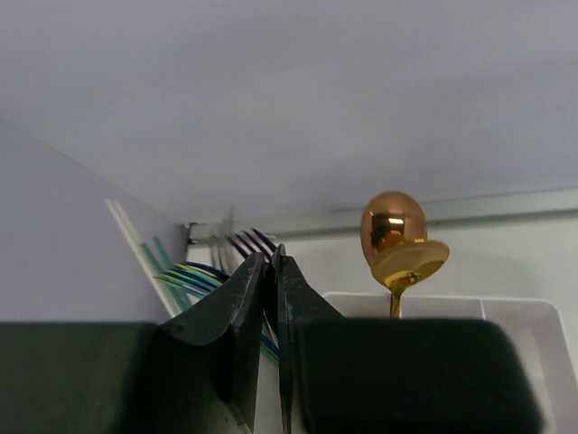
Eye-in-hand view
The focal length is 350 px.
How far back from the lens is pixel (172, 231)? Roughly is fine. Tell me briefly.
471 mm.
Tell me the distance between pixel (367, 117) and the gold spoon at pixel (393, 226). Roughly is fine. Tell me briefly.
About 101 mm, straight-line.
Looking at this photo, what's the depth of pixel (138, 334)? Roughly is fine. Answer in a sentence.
It's 38 mm away.
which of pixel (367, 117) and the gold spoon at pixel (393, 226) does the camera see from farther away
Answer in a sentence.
Pixel (367, 117), it's more distant.
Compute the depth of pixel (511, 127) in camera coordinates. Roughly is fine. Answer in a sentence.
I'd say 251 mm.
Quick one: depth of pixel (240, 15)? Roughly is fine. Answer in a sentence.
It's 185 mm away.
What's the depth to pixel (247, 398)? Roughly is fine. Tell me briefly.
Roughly 109 mm.
